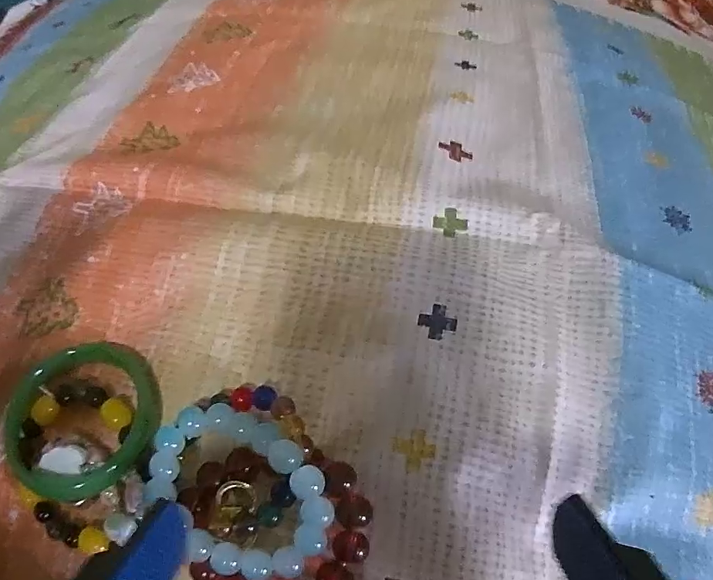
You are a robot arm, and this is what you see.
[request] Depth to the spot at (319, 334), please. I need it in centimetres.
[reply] 19.6 cm
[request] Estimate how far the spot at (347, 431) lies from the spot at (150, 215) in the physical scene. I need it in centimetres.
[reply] 15.5 cm
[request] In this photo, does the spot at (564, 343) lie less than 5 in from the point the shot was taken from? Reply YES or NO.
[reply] NO
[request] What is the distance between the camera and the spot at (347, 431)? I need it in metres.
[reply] 0.173 m
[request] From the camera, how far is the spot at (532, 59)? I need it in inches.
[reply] 13.0 in
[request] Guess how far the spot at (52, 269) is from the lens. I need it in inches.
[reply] 8.6 in
